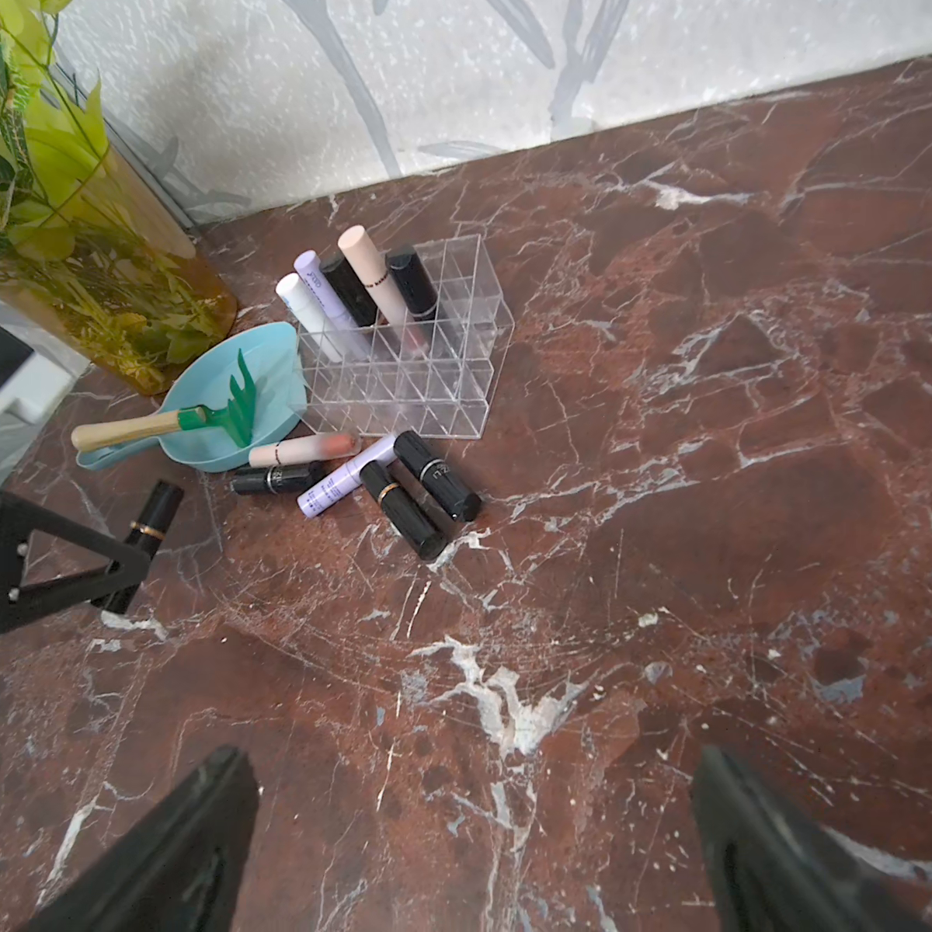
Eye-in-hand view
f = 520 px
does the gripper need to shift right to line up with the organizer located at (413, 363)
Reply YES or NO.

NO

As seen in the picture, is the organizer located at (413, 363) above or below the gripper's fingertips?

above

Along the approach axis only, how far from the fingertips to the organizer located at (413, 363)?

0.300m

